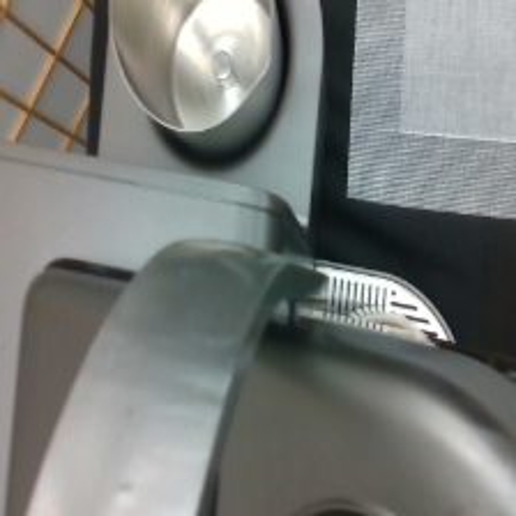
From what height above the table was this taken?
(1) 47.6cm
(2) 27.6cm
(1) 47.6cm
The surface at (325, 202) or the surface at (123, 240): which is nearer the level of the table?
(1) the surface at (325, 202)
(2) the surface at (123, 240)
(1) the surface at (325, 202)
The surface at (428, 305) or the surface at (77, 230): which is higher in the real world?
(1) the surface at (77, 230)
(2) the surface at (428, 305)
(1) the surface at (77, 230)
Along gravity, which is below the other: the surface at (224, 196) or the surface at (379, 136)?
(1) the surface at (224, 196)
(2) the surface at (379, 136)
(2) the surface at (379, 136)
